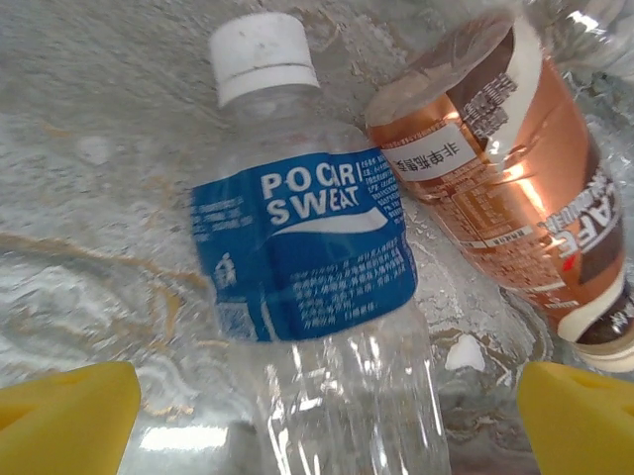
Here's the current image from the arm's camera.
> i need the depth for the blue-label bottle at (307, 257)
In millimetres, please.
About 97 mm from the camera.
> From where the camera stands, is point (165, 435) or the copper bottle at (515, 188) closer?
The nearer one is the copper bottle at (515, 188).
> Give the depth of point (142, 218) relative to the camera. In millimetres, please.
I'd say 144 mm.
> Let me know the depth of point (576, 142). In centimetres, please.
About 11.5 cm from the camera.
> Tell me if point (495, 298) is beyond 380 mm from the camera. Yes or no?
no
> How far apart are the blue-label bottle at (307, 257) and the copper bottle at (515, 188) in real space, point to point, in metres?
Looks like 0.066 m.
